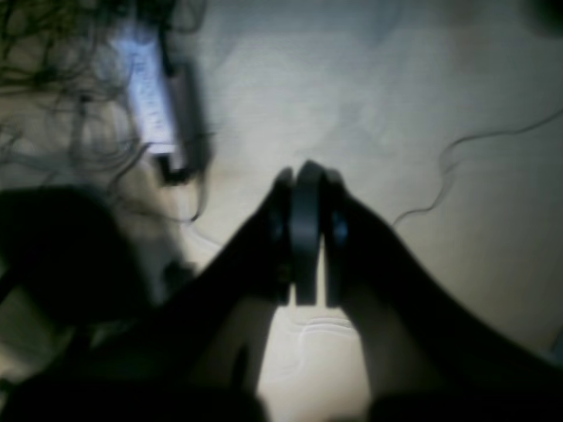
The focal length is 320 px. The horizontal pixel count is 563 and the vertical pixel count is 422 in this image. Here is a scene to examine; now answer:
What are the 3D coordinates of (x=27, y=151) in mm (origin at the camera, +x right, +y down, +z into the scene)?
(-177, -42, 243)

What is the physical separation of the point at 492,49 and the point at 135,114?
24.2 cm

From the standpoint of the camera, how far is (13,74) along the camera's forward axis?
218 millimetres

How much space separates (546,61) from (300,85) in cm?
16.9

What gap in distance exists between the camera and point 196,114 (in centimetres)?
22.5

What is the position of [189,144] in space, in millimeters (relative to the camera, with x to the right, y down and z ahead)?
(-64, -47, 236)

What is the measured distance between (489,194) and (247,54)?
0.706 feet

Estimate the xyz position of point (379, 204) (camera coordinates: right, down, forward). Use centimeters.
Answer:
(8.0, -0.5, 25.5)

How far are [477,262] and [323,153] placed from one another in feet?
0.605

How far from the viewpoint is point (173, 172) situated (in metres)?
0.246

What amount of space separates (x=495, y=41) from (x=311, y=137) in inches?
5.34

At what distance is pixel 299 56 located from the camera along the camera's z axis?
8.04 inches

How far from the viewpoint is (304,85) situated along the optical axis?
0.698 feet

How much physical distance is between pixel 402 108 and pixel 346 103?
0.040 metres

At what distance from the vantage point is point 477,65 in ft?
0.665

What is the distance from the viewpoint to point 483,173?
9.45 inches

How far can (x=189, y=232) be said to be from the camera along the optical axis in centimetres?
27.5

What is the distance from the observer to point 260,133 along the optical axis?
0.230 meters
